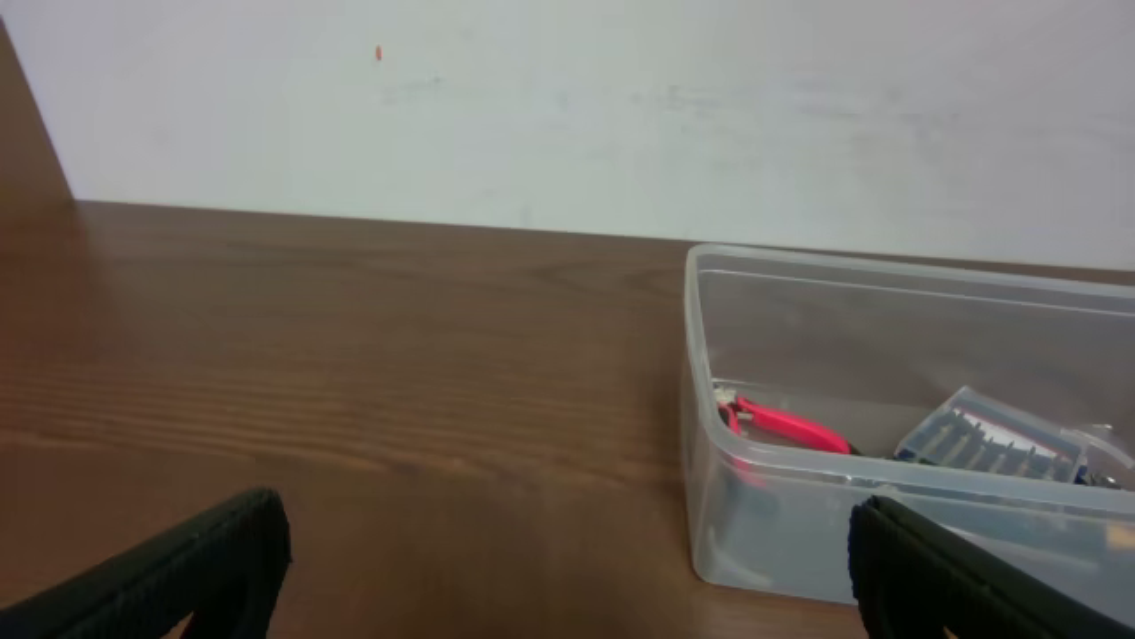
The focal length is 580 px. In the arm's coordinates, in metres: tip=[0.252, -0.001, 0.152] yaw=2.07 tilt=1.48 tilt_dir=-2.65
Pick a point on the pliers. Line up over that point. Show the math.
Pliers: pixel (779, 426)
Spot straight below the gripper: below the picture
Error right in the picture ≈ 0.136 m
Error up in the picture ≈ 0.206 m
Picture right, in the arm's axes = (cos(yaw), sin(yaw)) = (cos(2.07), sin(2.07)) = (-0.479, 0.878)
Picture up, in the arm's axes = (-sin(yaw), cos(yaw)) = (-0.878, -0.479)
Move = error right * picture right + error up * picture up = 0.136 * (-0.479, 0.878) + 0.206 * (-0.878, -0.479) = (-0.246, 0.021) m
Goal = tip + move = (0.252, -0.001) + (-0.246, 0.021) = (0.006, 0.020) m
Distance to move = sqrt((-0.246)^2 + 0.021^2) = 0.247 m
Already lined up (within 0.02 m)? 0.247 >= 0.02, so no
